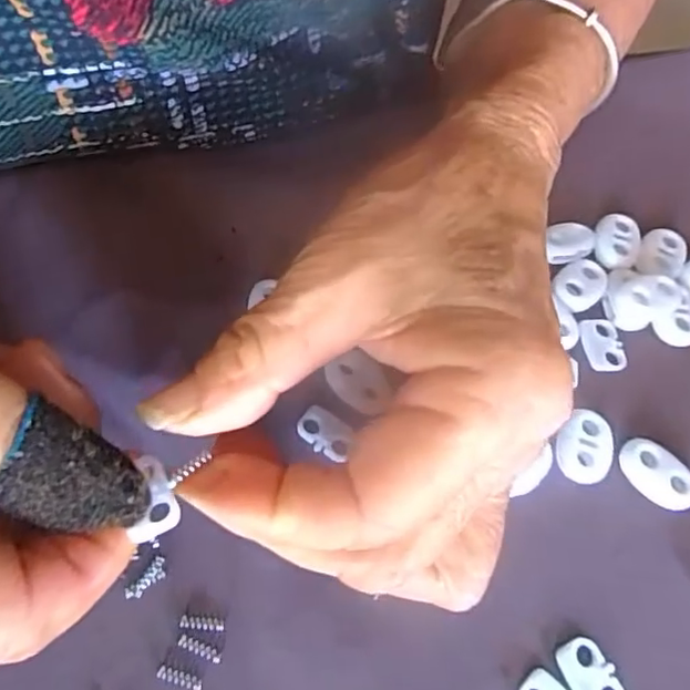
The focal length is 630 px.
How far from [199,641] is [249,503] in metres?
0.055

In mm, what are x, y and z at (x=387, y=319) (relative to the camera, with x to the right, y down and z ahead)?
(8, -6, 144)

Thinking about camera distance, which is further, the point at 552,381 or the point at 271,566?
the point at 271,566

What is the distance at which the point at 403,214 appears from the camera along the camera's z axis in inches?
5.73

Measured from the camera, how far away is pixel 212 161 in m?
0.225

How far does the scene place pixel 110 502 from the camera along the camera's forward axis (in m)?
0.125

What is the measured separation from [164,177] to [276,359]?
113 mm

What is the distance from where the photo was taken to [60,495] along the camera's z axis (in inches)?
4.67

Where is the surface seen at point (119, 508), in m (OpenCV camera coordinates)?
(-0.048, 0.034, 0.126)

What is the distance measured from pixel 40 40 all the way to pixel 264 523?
0.146 m

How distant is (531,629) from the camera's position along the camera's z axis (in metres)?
0.188

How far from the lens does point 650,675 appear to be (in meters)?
0.190

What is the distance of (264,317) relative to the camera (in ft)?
0.462

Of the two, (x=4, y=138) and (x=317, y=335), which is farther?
(x=4, y=138)

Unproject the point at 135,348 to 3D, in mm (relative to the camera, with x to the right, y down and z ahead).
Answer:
(-68, 1, 191)

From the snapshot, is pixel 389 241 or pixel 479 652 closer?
pixel 389 241

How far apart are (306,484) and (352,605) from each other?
5.9cm

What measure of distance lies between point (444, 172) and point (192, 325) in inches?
3.71

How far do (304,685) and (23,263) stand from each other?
0.155 m

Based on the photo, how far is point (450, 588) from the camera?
0.159 meters

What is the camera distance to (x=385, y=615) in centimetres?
17.8
